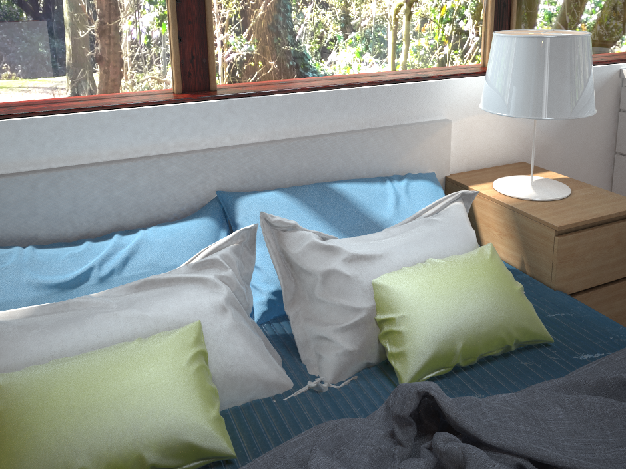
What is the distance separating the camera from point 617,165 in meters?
2.78

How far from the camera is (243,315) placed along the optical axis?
1589mm

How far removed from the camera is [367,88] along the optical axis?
2.12 meters

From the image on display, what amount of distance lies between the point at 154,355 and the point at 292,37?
1254 mm

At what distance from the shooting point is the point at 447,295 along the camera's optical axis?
155 centimetres

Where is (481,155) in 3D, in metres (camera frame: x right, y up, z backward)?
(0.72, 0.33, -2.45)

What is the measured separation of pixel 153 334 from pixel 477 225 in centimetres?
131

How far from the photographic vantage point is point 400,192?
2.09 metres

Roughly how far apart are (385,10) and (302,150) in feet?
2.22

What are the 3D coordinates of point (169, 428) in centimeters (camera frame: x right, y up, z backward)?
(-28, -37, -125)

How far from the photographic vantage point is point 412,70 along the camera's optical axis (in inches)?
91.6

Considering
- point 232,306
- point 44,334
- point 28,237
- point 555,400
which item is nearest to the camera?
point 555,400

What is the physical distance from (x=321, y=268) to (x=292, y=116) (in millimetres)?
663

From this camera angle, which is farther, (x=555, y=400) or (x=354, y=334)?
(x=354, y=334)

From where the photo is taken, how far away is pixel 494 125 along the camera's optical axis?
7.95ft

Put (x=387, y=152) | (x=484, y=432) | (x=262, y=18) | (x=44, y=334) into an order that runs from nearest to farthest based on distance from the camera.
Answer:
1. (x=484, y=432)
2. (x=44, y=334)
3. (x=262, y=18)
4. (x=387, y=152)

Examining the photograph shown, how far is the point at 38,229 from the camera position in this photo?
1.80 meters

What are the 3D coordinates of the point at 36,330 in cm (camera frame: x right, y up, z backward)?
(-63, -21, -140)

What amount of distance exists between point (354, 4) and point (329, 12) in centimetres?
11

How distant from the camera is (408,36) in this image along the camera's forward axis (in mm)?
2261

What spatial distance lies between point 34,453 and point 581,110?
5.85 feet

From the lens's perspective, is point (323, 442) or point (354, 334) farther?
point (354, 334)

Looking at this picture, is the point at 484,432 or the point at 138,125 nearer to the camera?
the point at 484,432
